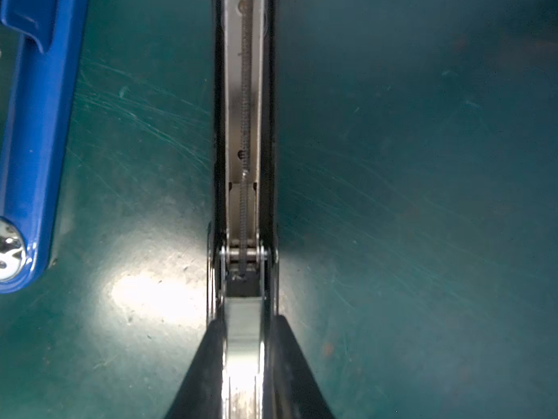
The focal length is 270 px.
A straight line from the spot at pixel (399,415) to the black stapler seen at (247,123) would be 158 mm long.
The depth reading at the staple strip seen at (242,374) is 95 mm.
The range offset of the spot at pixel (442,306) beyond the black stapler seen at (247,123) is 53 mm.
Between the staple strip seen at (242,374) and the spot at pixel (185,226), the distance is 60 mm.
